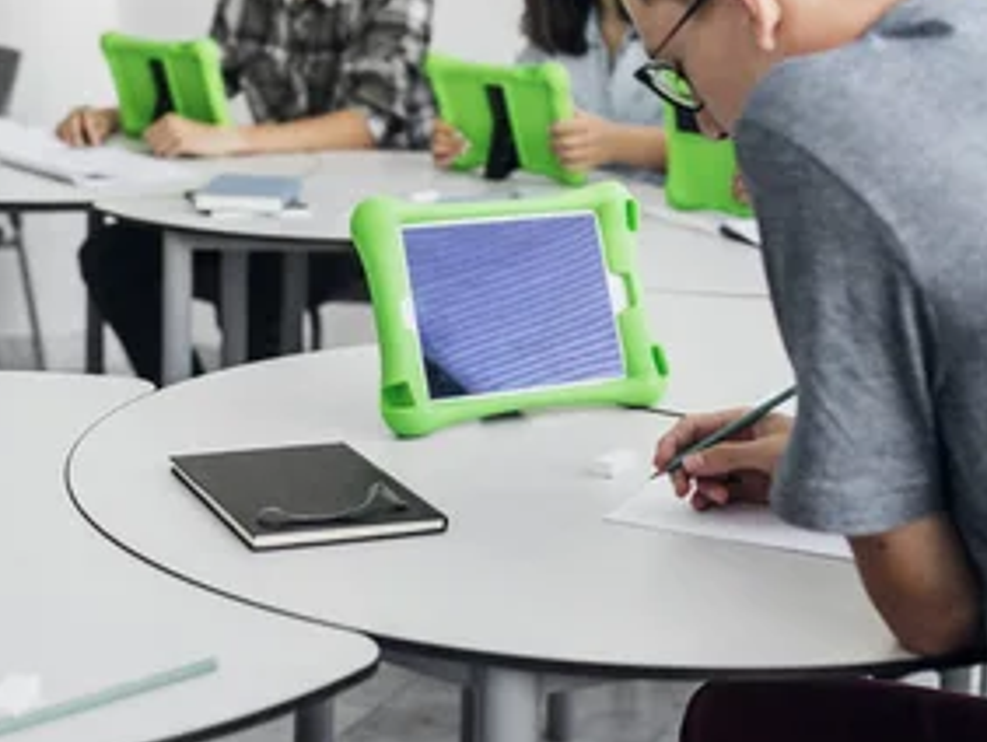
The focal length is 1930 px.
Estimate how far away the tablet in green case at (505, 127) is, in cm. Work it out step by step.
Endpoints: (436, 111), (573, 111)
Physical size ≈ 23.5 cm
Size in the image = 573 - 436 = 137 px
Depth = focal length * physical size / size in the image = 1930 * 23.5 / 137 = 331.1 cm
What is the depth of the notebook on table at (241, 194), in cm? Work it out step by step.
Endpoints: (190, 193), (302, 194)
Physical size ≈ 17.8 cm
Size in the image = sqrt((302 - 190)^2 + (194 - 193)^2) = 112 px
Depth = focal length * physical size / size in the image = 1930 * 17.8 / 112 = 306.7 cm
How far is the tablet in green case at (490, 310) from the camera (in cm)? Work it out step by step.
Endpoints: (373, 320), (640, 283)
Physical size ≈ 26.5 cm
Size in the image = sqrt((640 - 373)^2 + (320 - 283)^2) = 270 px
Depth = focal length * physical size / size in the image = 1930 * 26.5 / 270 = 189.4 cm
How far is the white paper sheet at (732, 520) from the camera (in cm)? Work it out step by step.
Endpoints: (611, 512), (851, 552)
Physical size ≈ 20.5 cm
Size in the image = sqrt((851 - 611)^2 + (552 - 512)^2) = 243 px
Depth = focal length * physical size / size in the image = 1930 * 20.5 / 243 = 162.8 cm
